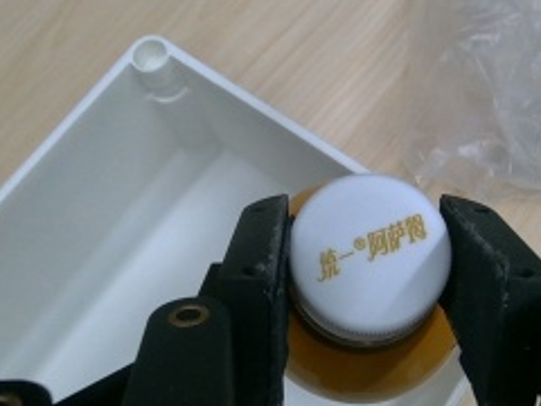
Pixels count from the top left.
> The surface at (x=75, y=64) vs the white cap at (x=368, y=253), which is nearer the lens?
The white cap at (x=368, y=253).
> Along the viewing direction, how far away is the surface at (x=240, y=91)? In centimetres, please. No need to be exact.
22 cm.
> Depth reading at the surface at (x=23, y=334)? In centimetres, please. No need to be exact.
28 cm.
